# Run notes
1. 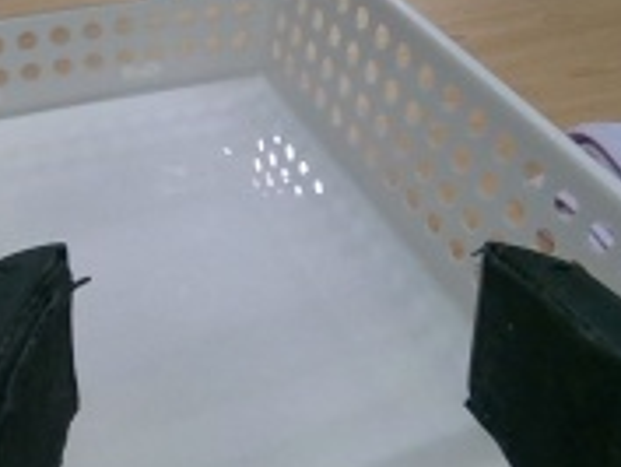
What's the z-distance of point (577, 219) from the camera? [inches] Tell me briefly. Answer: Depth: 9.4 inches.
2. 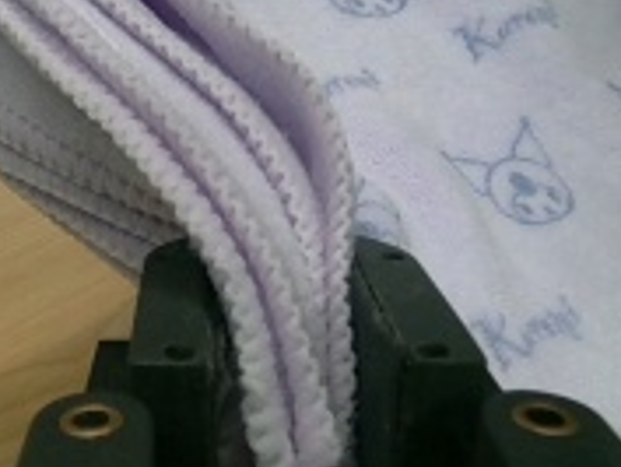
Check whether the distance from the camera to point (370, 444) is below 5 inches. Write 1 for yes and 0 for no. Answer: 1
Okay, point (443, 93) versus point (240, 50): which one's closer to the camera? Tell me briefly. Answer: Point (240, 50), I think.
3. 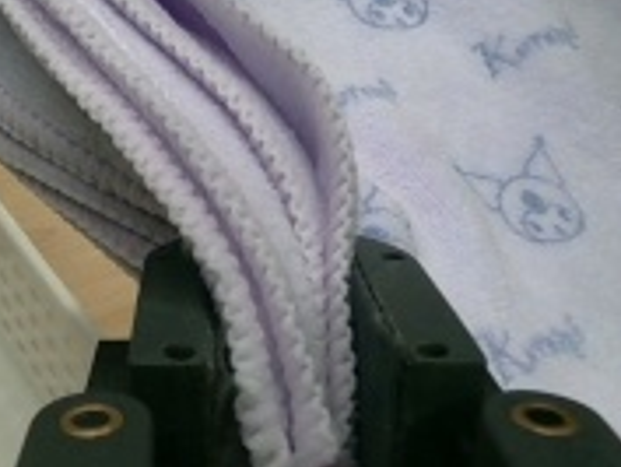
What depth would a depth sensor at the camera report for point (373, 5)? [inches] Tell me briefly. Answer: Approximately 6.7 inches.
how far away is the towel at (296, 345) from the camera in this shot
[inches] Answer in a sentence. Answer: It's 3.5 inches away.
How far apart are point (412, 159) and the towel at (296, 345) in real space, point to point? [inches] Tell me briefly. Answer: Looks like 2.5 inches.
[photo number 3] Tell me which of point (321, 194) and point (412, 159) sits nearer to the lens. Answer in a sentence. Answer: The closer one is point (321, 194).
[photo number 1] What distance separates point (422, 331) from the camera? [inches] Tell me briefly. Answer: Looks like 11.2 inches.
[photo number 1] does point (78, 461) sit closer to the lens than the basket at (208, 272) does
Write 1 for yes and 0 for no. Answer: 1
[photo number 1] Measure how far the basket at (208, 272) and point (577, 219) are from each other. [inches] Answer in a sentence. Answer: My estimate is 5.0 inches.
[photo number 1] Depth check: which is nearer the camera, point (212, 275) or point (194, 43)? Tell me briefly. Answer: Should be point (212, 275).
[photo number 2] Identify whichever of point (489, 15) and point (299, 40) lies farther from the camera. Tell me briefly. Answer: Point (489, 15), I'd say.
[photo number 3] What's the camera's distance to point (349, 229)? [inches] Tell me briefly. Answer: Maybe 3.9 inches.
